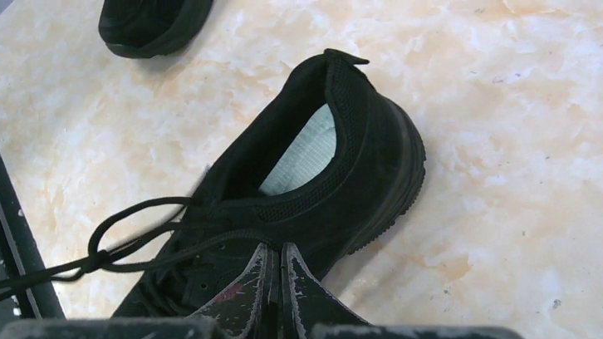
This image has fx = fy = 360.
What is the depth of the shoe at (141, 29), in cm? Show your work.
Physical size ≈ 9.7 cm
Edge pixels: (99, 29), (200, 29)
Size in pixels = 200 − 99 = 101 px
Distance = focal length × physical size ÷ size in pixels = 360 × 9.7 ÷ 101 = 34.6 cm
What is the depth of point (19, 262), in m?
0.372
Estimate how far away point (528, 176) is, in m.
0.236
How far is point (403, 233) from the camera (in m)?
0.251
